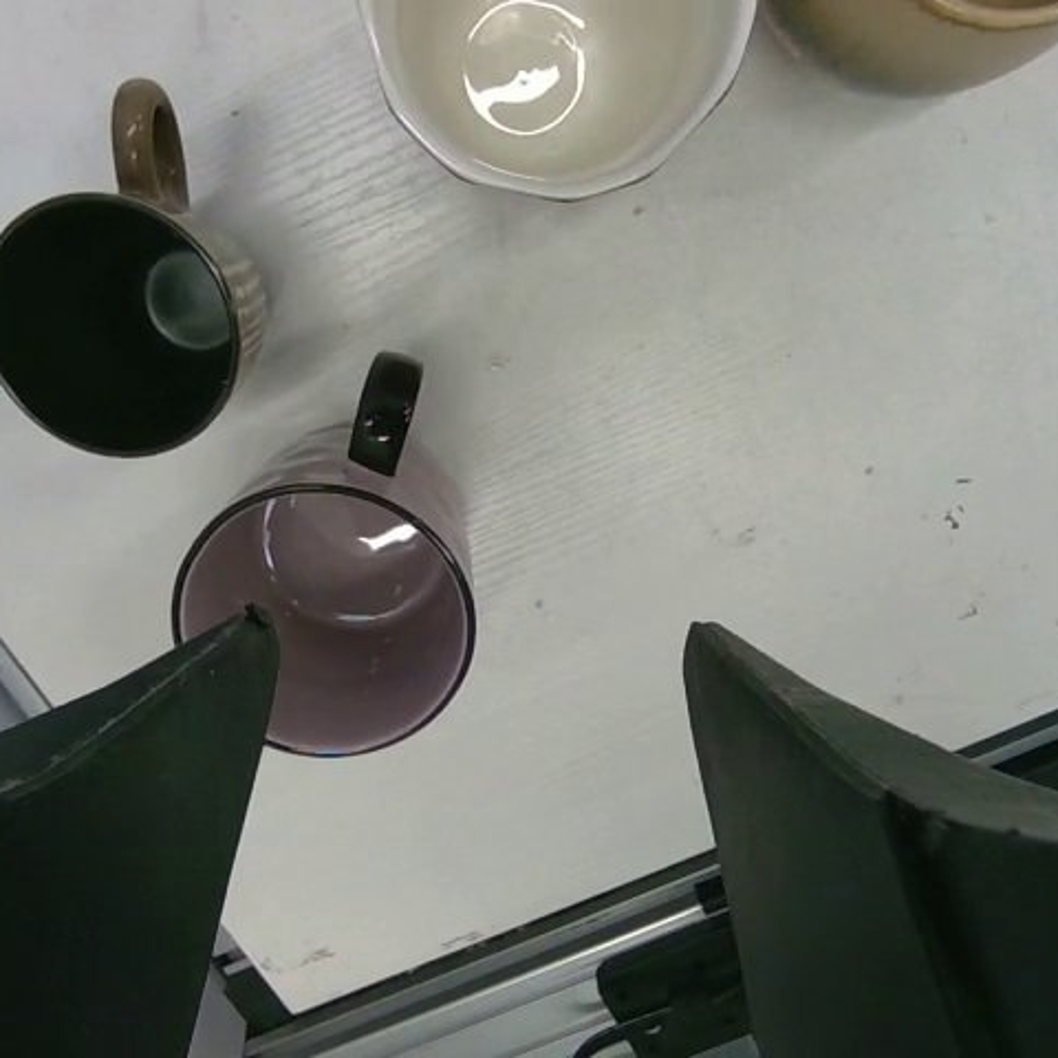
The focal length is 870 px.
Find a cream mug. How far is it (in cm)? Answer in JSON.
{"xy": [560, 100], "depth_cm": 28.6}
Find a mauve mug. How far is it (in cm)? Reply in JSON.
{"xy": [344, 541], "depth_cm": 33.2}
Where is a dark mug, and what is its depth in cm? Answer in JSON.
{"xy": [124, 309], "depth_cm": 28.2}
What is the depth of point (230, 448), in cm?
32.2
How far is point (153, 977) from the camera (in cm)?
10.2
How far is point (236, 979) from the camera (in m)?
0.43
